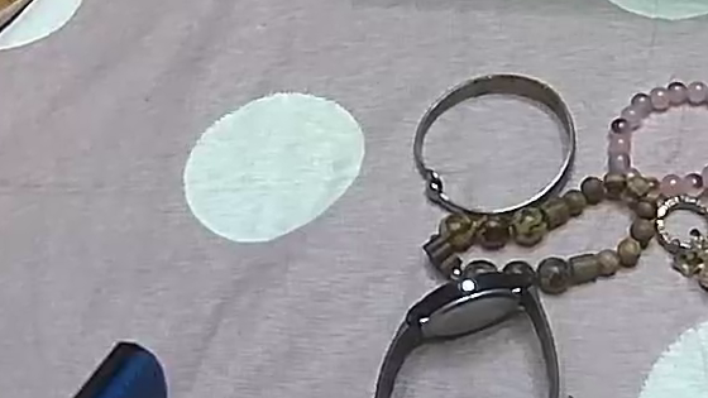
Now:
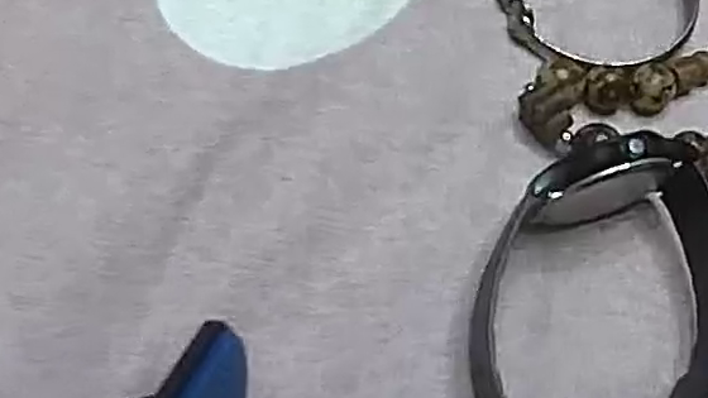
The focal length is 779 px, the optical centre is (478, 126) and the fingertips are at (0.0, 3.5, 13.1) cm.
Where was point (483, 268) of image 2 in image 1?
[380, 372]
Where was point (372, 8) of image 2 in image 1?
[329, 188]
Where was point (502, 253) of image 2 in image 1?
[394, 360]
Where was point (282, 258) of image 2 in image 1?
[268, 370]
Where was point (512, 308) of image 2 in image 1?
[417, 396]
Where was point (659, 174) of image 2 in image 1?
[509, 297]
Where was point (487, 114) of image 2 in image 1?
[407, 259]
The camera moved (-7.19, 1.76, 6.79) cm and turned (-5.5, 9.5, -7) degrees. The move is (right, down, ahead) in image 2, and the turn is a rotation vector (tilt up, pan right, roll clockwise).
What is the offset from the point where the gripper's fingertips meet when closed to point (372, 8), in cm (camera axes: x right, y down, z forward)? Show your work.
Same point in image 1: (329, 188)
Lens distortion: small
Corrected for the turn = (329, 188) rotated by (5.5, -9.5, 7) degrees = (188, 87)
Shift in x = 188 - 372 = -184 px
Pixels from centre = 188 - 478 = -290 px
Depth = (focal length * move right - pixels from centre * move ahead) / shift = (779 * (-7.19) - (-290) * 6.79) / (-184) = (-5601.01 - (-1969.1)) / (-184) = -3631.91 / (-184) = 19.7 cm
Right of the camera = (x - centre x) * depth / focal length = (372 - 478) * 19.7 / 779 = -2.7 cm
Down from the camera = (y - centre y) * depth / focal length = (8 - 126) * 19.7 / 779 = -3.0 cm
Offset = (right, down, depth) - fingertips = (-2.7, -3.0, 19.7) - (0.0, 3.5, 13.1) = (-2.7, -6.5, 6.6) cm
Between the fingers? no
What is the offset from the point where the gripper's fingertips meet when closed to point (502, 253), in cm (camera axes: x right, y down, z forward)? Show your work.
Same point in image 1: (394, 360)
Lens distortion: small
Corrected for the turn = (394, 360) rotated by (5.5, -9.5, 7) degrees = (239, 267)
Shift in x = 239 - 502 = -263 px
Pixels from centre = 239 - 478 = -239 px
Depth = (focal length * move right - pixels from centre * move ahead) / shift = (779 * (-7.19) - (-239) * 6.79) / (-263) = (-5601.01 - (-1622.81)) / (-263) = -3978.2 / (-263) = 15.1 cm
Right of the camera = (x - centre x) * depth / focal length = (502 - 478) * 15.1 / 779 = 0.5 cm
Down from the camera = (y - centre y) * depth / focal length = (253 - 126) * 15.1 / 779 = 2.5 cm
Offset = (right, down, depth) - fingertips = (0.5, 2.5, 15.1) - (0.0, 3.5, 13.1) = (0.5, -1.0, 2.0) cm
Between the fingers? no
